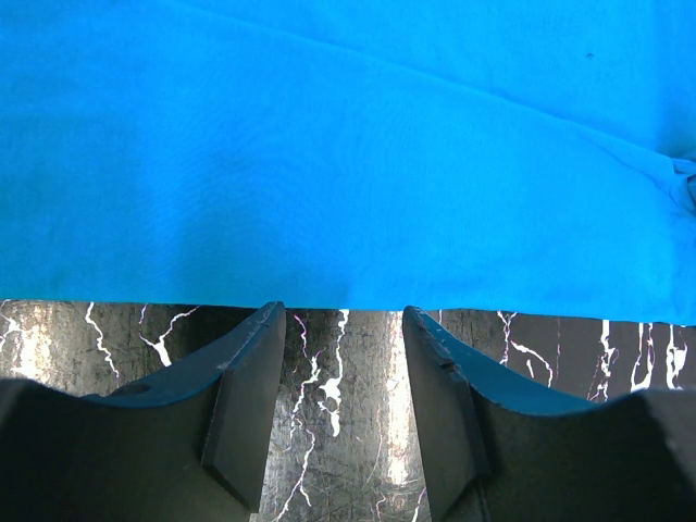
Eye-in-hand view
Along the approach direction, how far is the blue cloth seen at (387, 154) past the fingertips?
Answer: 9.2 centimetres.
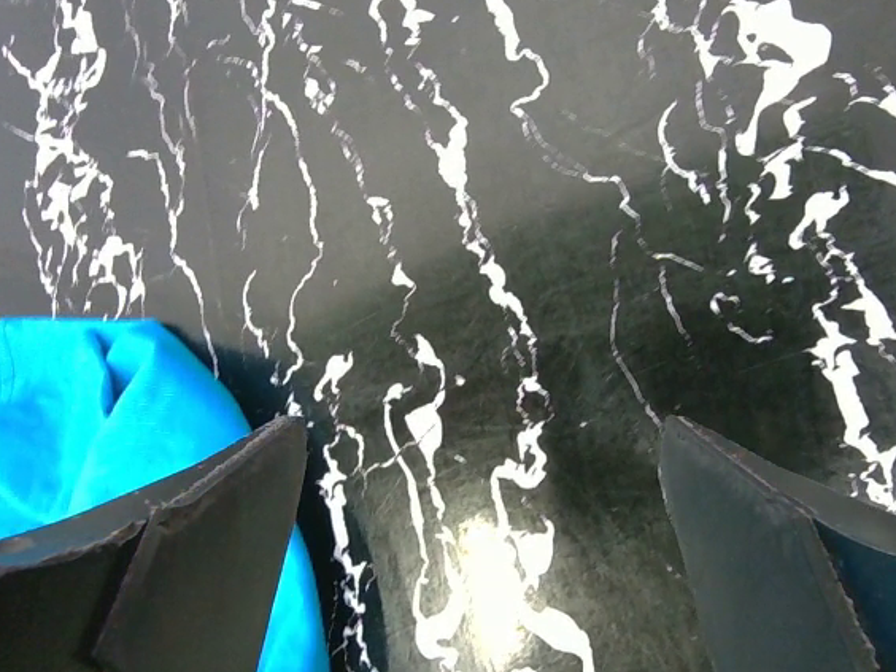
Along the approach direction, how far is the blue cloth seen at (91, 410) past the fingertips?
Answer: 7.4 centimetres.
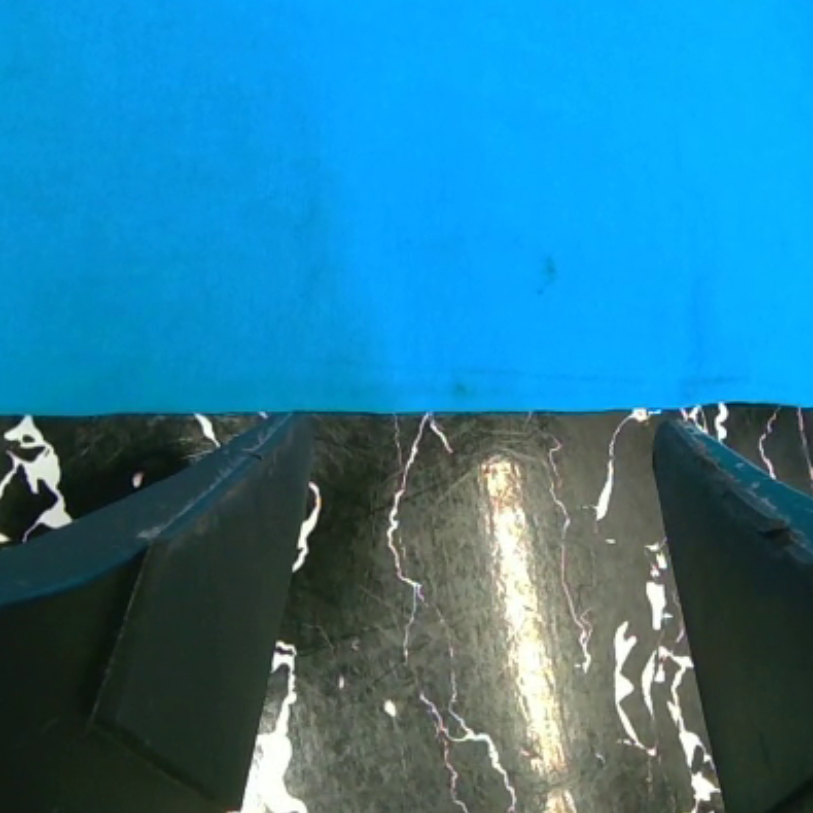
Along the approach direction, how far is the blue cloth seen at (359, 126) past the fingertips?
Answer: 11.6 centimetres.
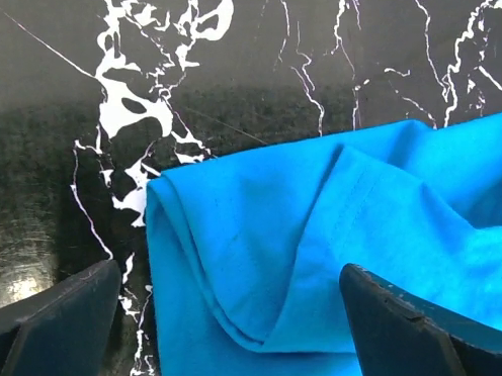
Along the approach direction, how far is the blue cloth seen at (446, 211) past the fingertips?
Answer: 2.4 centimetres.
